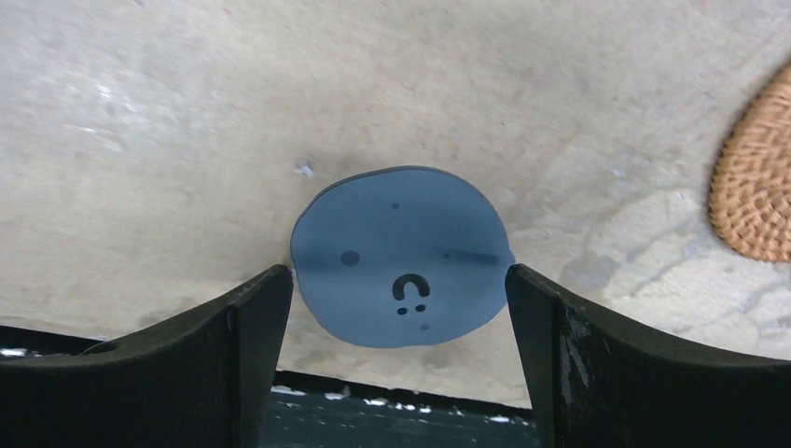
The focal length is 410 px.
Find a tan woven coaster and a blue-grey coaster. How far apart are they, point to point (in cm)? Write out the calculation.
Tan woven coaster: pixel (751, 181), depth ≈ 14.6 cm
Blue-grey coaster: pixel (402, 256), depth ≈ 15.0 cm
Difference in the image plane ≈ 13.0 cm
Depth difference = 15.0 - 14.6 = 0.4 cm
Straight-line distance = √(difference in the image plane² + depth difference²) = √(13.0² + 0.4²) = 13.0 cm
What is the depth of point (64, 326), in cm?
15.5
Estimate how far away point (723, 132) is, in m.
0.141
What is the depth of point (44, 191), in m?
0.126
